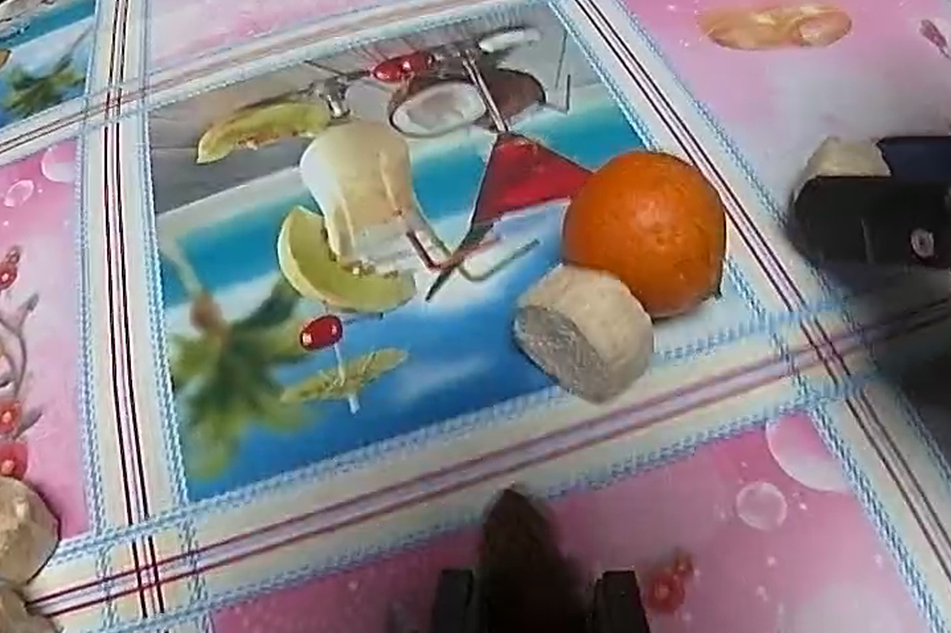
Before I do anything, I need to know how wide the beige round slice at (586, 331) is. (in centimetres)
2.5 centimetres

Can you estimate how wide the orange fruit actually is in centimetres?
3.1 centimetres

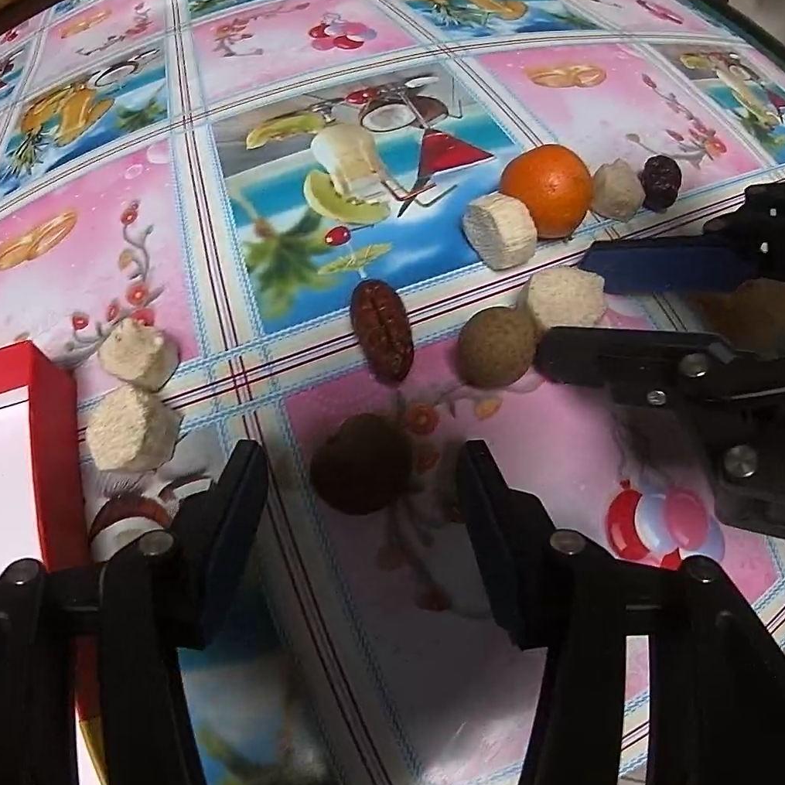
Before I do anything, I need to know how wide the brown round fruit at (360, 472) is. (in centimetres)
2.9 centimetres

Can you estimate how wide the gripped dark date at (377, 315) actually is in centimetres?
1.5 centimetres

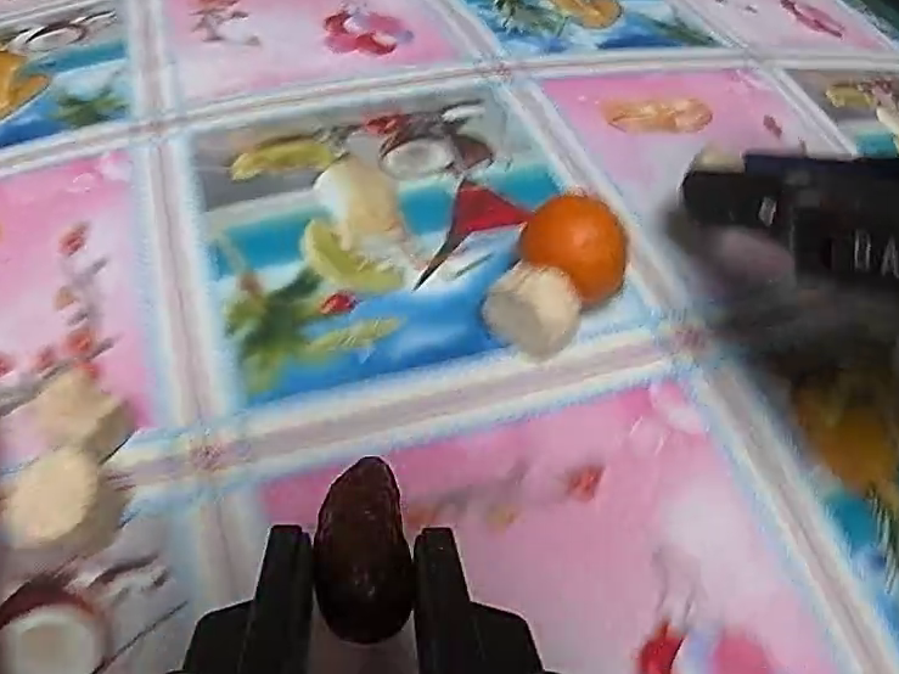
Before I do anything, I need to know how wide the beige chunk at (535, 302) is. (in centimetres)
2.5 centimetres

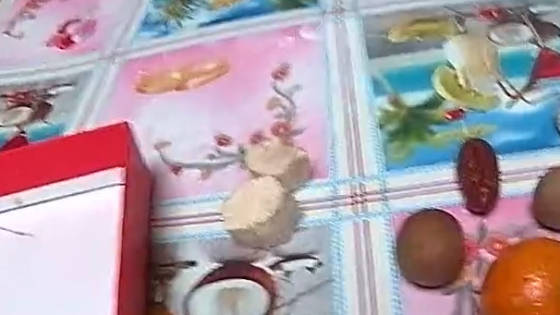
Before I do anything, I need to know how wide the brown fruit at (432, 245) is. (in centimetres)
2.1 centimetres

